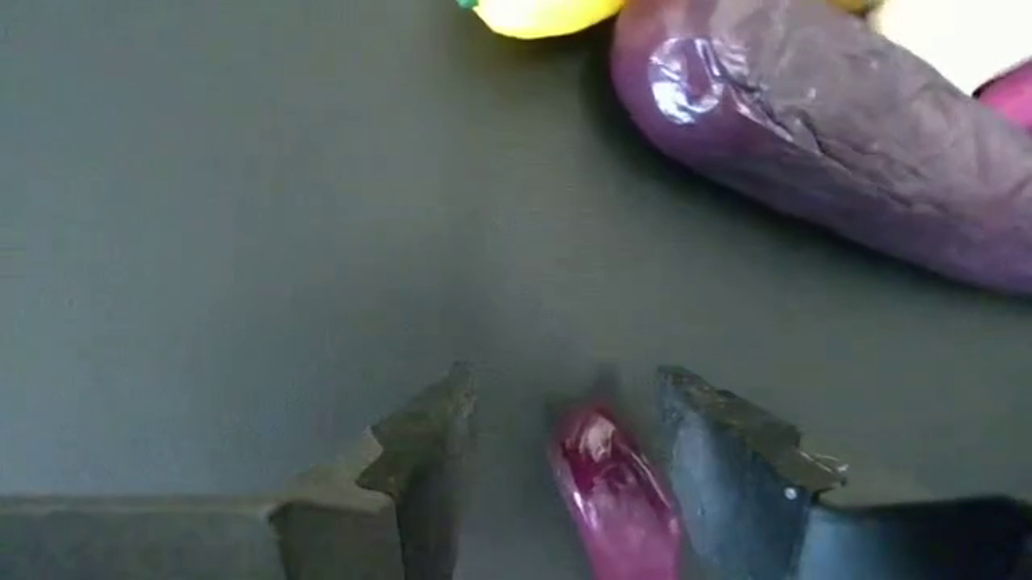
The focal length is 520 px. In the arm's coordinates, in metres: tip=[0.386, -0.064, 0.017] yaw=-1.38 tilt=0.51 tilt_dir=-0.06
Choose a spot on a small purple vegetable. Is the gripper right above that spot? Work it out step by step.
Small purple vegetable: at (611, 490)
Going straight down, the gripper lands at: (548, 385)
Error right in the image: about 0.013 m
Error up in the image: about -0.024 m
Image right, in the arm's axes = (cos(yaw), sin(yaw)) = (cos(-1.38), sin(-1.38)) = (0.190, -0.982)
Image up, in the arm's axes = (-sin(yaw), cos(yaw)) = (0.982, 0.190)
Move = error right * image right + error up * image up = 0.013 * (0.190, -0.982) + (-0.024) * (0.982, 0.190) = (-0.021, -0.017) m
Target = tip + move = (0.386, -0.064) + (-0.021, -0.017) = (0.365, -0.081) m
Length of the move = sqrt((-0.021)^2 + (-0.017)^2) = 0.027 m
Lined up (within 0.02 m)? 0.027 >= 0.02, so no
